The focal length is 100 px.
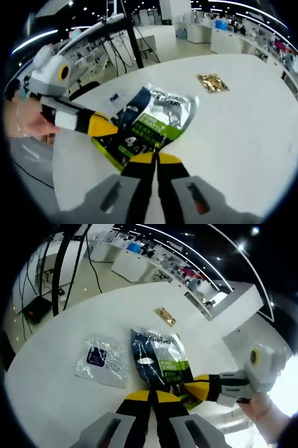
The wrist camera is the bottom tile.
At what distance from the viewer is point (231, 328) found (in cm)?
199.7

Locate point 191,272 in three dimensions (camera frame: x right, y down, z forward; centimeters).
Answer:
(171.3, -325.8, 330.7)

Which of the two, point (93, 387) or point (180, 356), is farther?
point (180, 356)

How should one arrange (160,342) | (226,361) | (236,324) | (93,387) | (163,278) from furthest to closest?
(163,278)
(236,324)
(226,361)
(160,342)
(93,387)

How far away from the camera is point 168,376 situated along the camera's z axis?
13.6 centimetres

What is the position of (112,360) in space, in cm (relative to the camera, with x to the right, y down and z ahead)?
(-5.1, 1.9, 11.5)

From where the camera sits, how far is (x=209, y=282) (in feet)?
11.977

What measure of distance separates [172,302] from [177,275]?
3.431m

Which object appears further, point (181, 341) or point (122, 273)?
point (122, 273)

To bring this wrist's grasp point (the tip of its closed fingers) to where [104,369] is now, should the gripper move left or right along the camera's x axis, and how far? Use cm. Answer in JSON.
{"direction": "left", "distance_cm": 5.5}

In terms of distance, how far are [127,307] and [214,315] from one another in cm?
265.9

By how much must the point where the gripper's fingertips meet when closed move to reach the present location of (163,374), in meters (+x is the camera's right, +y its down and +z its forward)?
(0.016, -0.009, 0.008)

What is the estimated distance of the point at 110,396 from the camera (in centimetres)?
9.0

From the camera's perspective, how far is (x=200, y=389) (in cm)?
12.9

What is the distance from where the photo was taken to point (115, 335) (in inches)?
5.45

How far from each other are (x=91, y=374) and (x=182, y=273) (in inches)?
179.79

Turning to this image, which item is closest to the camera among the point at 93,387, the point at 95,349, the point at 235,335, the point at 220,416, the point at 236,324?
the point at 93,387

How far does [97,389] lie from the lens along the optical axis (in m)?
0.086

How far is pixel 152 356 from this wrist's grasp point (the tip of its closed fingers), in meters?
0.038

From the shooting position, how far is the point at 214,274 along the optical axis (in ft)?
10.721

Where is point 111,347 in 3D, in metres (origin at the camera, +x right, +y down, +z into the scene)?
(-0.056, 0.003, 0.124)

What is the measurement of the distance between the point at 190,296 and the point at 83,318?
3.089 m

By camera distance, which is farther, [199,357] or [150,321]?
[199,357]

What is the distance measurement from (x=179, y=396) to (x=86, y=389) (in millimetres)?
127

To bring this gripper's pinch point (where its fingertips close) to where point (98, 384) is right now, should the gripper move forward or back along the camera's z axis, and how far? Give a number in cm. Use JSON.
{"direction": "back", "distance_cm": 3.5}

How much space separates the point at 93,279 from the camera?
4.322ft

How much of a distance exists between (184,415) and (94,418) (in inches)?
3.34
